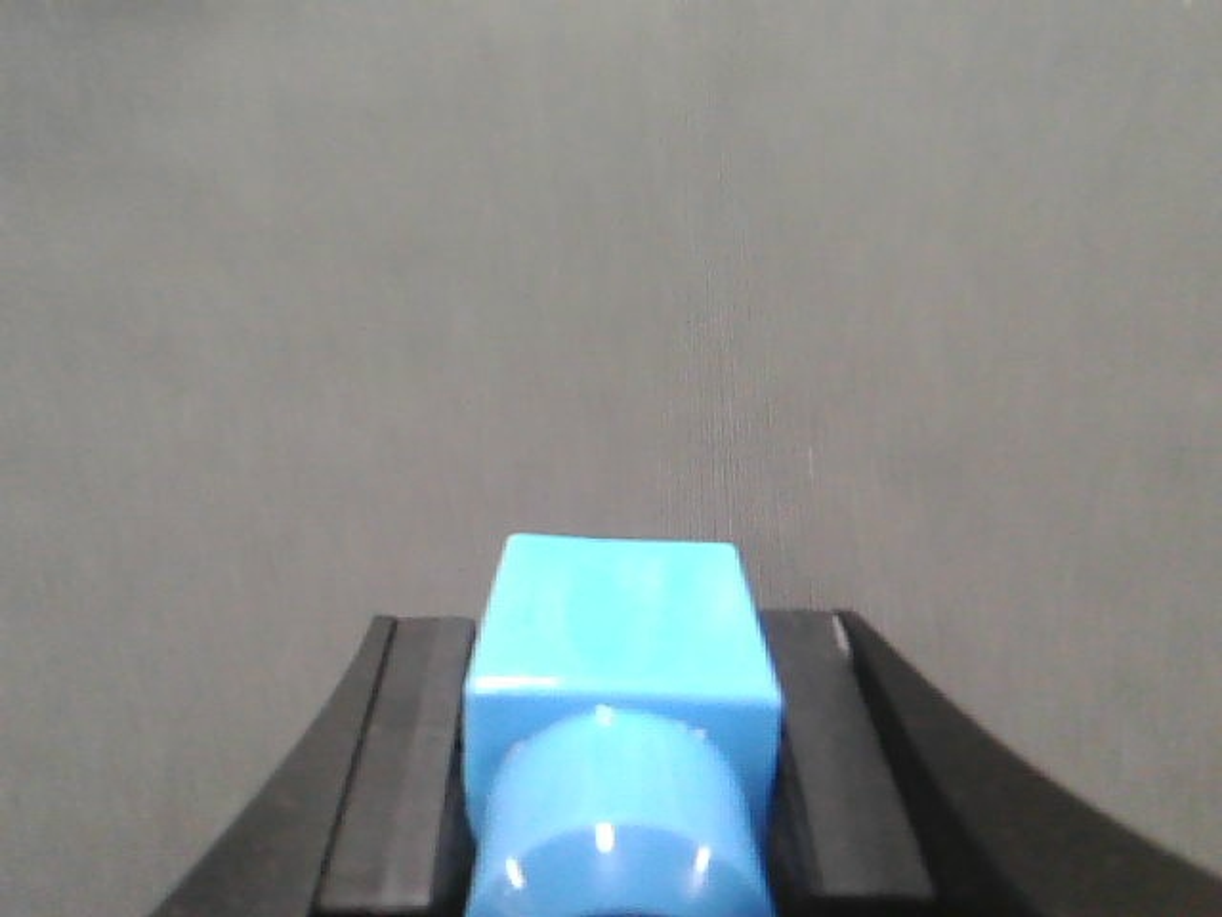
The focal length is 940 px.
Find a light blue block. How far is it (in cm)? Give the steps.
Location: (631, 625)
Opposite edges: (464, 685), (778, 685)
Apparent size = 778 - 464 = 314 px
Actual size ≈ 3.1 cm
Depth = focal length · actual size / apparent size = 940 · 3.1 / 314 = 9.3 cm
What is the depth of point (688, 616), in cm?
10.4
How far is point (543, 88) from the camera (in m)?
0.587
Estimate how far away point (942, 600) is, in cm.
33.8
